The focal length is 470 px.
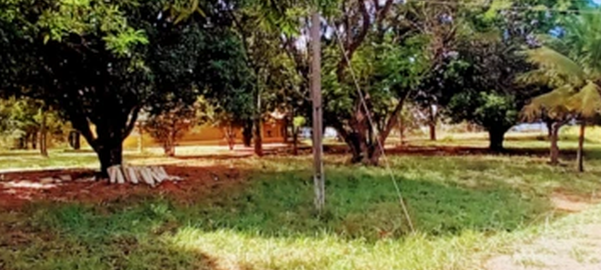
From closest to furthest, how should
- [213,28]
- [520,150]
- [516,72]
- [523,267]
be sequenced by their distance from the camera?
[523,267] < [213,28] < [516,72] < [520,150]

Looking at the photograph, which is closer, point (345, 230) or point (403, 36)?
point (345, 230)

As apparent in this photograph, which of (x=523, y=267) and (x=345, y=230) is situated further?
(x=345, y=230)

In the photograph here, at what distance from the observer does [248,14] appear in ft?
25.3

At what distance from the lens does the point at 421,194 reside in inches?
290

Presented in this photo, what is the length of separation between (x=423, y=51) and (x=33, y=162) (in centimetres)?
1083

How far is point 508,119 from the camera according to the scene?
14279mm

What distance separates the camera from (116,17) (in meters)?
5.36

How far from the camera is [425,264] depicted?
13.0 ft

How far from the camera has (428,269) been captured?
3839 mm

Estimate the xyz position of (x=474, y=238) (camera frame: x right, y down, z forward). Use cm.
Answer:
(180, 107, 489)

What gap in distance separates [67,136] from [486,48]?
1805cm

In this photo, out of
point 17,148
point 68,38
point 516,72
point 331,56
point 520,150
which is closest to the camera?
point 68,38

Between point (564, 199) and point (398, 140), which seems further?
point (398, 140)

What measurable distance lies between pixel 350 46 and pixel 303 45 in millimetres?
1289

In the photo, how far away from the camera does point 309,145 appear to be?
1987 cm

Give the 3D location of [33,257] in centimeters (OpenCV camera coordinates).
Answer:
(-224, 102, 402)

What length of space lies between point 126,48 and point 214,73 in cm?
221

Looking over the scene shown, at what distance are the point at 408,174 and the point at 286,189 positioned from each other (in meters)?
3.31

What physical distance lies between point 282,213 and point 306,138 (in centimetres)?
1681

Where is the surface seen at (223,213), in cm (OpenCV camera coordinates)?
(-97, 98, 601)

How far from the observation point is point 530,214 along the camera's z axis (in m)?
6.19

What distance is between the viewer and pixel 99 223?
533 cm
